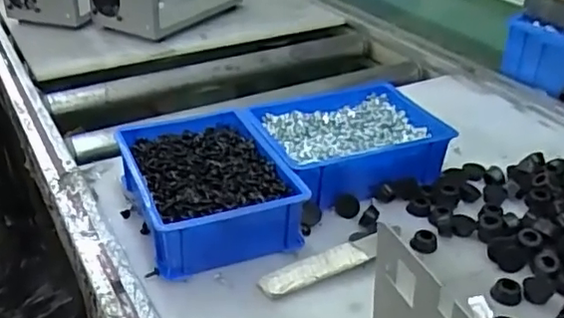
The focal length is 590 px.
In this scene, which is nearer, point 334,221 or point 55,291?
point 334,221

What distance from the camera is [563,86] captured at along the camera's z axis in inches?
34.43

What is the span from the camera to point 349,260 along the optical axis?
1.778 feet

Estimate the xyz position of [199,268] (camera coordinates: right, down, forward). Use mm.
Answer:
(-77, 102, 542)

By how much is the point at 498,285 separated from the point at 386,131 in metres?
0.23

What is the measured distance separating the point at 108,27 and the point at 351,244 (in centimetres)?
71.5

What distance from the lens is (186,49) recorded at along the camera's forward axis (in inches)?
40.68

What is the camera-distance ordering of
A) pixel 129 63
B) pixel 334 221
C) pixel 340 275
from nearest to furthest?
1. pixel 340 275
2. pixel 334 221
3. pixel 129 63

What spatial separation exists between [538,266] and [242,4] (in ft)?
2.70

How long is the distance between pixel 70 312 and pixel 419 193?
3.364 ft

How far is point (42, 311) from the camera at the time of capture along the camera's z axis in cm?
136.7

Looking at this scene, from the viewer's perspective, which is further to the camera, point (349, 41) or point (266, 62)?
point (349, 41)

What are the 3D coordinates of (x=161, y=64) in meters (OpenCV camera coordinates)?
(-0.201, -0.157, 0.981)

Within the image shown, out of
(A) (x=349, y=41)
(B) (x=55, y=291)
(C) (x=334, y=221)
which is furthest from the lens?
(B) (x=55, y=291)

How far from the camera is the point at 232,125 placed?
0.68 m

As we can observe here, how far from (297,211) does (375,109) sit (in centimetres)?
23.2

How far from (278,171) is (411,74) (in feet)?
1.71

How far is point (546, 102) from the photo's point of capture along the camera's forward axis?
0.87m

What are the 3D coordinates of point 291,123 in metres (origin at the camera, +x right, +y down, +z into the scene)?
(0.010, -0.041, 0.693)

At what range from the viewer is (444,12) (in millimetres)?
1289

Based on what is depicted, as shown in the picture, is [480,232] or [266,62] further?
[266,62]

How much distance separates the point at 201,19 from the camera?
1.12m

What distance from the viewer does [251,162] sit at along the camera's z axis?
0.60m
